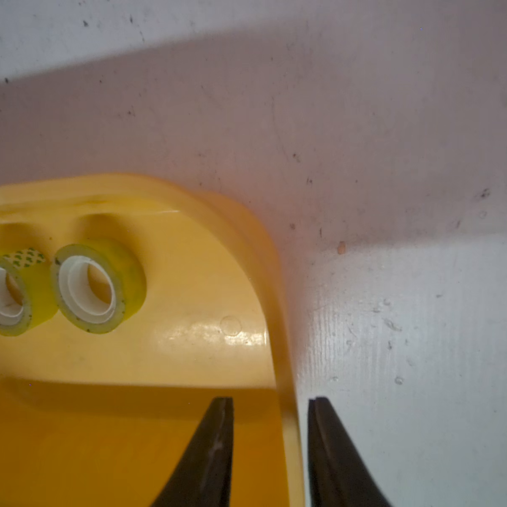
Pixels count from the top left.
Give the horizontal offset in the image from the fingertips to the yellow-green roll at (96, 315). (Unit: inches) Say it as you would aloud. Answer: Four inches left
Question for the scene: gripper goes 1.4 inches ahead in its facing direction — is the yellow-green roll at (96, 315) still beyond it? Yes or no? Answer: Yes
